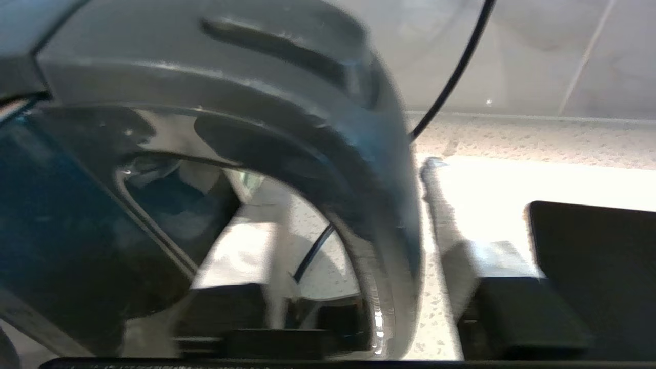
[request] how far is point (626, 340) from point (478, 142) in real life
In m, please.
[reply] 0.204 meters
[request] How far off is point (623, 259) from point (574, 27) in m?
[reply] 0.181 meters
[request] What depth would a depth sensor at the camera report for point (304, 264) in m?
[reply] 0.282 meters
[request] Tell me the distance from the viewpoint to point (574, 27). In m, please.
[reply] 0.255 meters
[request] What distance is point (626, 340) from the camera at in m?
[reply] 0.215 meters
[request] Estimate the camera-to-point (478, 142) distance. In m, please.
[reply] 0.352 meters
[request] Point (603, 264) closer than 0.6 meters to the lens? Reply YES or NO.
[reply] YES
